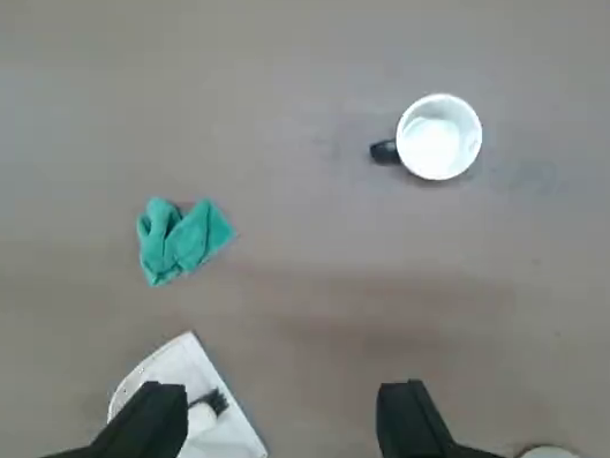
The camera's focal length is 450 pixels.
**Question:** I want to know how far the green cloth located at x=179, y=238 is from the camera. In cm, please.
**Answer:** ~61.5 cm

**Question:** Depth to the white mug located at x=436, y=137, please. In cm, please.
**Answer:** ~57.7 cm

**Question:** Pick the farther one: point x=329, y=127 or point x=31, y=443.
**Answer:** Point x=31, y=443

